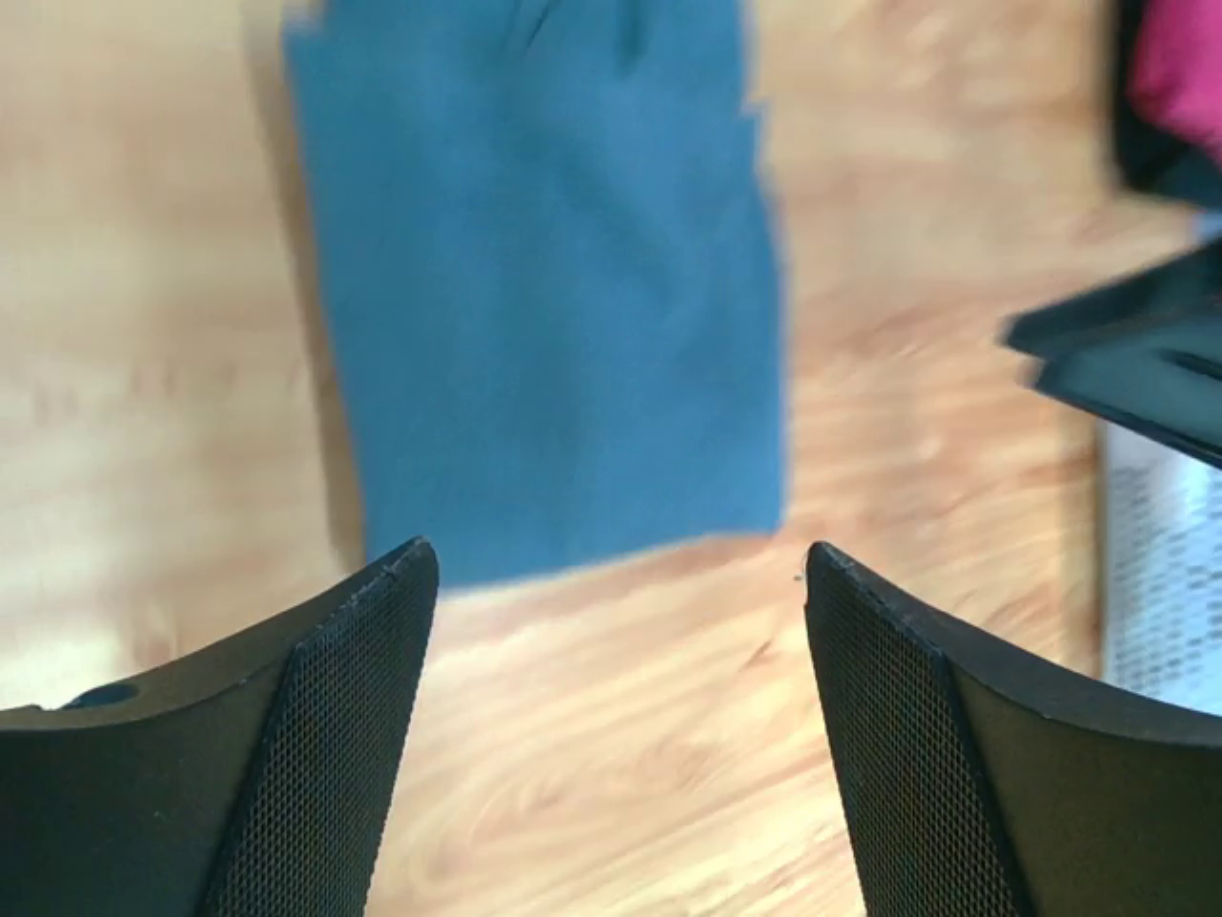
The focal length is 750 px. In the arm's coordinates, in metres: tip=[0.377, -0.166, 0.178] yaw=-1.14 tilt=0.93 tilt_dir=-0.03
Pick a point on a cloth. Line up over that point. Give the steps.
Cloth: pixel (545, 224)
Where the gripper would land: (419, 498)
Offset right in the image ≈ 0.042 m
Offset up in the image ≈ 0.101 m
Image right, in the arm's axes = (cos(yaw), sin(yaw)) = (cos(-1.14), sin(-1.14)) = (0.418, -0.909)
Image up, in the arm's axes = (-sin(yaw), cos(yaw)) = (0.909, 0.418)
Move = offset right × image right + offset up × image up = 0.042 × (0.418, -0.909) + 0.101 × (0.909, 0.418) = (0.109, 0.004) m
Goal = tip + move = (0.377, -0.166) + (0.109, 0.004) = (0.486, -0.162) m
Distance to move = √(0.109² + 0.004²) = 0.109 m
Lined up to begin with (within 0.02 m)? 0.109 ≥ 0.02, so no
